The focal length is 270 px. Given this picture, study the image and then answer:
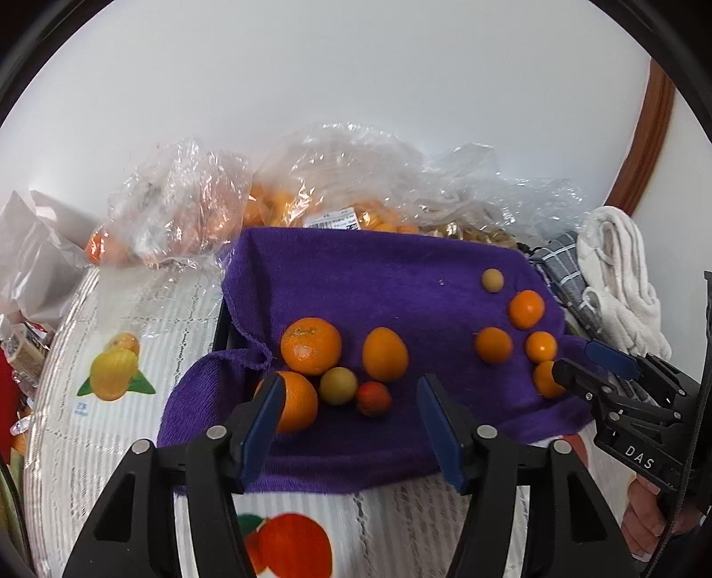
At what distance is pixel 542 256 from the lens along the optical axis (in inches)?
12.53

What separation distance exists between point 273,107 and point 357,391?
319 mm

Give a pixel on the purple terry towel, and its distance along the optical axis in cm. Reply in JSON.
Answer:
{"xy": [378, 276], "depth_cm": 27.2}

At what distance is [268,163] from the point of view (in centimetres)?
27.4

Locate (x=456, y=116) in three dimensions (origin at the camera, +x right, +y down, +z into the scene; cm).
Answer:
(14.0, -25.8, 28.4)

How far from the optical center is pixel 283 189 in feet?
0.850

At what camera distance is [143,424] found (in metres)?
0.141

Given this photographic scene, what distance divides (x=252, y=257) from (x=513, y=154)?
16.01 inches

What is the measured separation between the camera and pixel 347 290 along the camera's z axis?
0.827 ft

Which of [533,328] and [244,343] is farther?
[533,328]

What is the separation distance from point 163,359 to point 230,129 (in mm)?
274

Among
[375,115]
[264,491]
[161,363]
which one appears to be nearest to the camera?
[264,491]

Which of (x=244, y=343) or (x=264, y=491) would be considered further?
(x=244, y=343)

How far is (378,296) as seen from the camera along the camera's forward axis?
25.2cm

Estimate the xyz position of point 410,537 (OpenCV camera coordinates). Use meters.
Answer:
(0.036, 0.144, 0.125)

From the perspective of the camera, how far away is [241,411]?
0.274ft

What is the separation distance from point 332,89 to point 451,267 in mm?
255

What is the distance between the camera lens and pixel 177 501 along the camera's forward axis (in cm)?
11.5
